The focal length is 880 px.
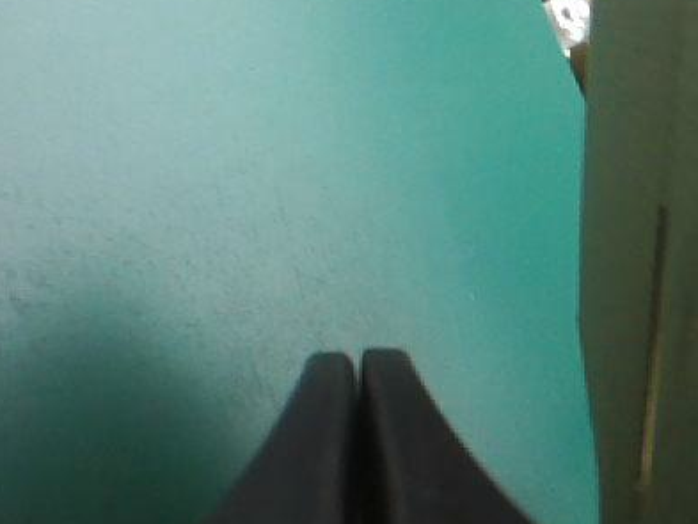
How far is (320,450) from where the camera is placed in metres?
0.091

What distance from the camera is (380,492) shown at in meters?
0.088

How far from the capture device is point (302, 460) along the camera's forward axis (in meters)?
0.089

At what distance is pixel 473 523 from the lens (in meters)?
0.079

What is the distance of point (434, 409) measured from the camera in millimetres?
100

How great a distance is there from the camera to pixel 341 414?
98 millimetres
